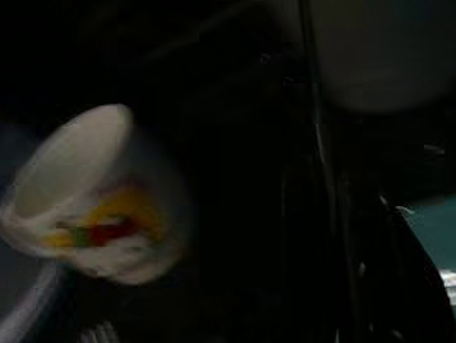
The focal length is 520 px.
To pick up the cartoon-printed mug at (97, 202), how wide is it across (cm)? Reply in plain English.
The cartoon-printed mug at (97, 202) measures 8.7 cm across.

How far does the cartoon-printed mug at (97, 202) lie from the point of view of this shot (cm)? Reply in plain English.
Along the camera's viewing axis, the cartoon-printed mug at (97, 202) is 27.2 cm out.

